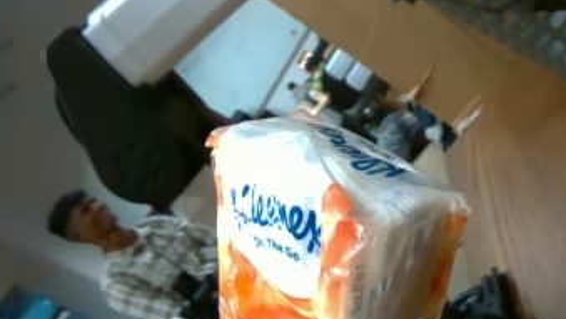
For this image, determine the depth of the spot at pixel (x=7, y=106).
It's about 489.5 centimetres away.

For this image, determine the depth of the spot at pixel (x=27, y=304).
It's about 529.4 centimetres away.

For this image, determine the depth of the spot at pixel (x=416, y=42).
It's about 90.2 centimetres away.

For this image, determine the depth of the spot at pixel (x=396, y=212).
It's about 9.4 centimetres away.

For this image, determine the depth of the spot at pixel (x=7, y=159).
It's about 503.2 centimetres away.

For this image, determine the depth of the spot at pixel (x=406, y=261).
It's about 9.8 centimetres away.

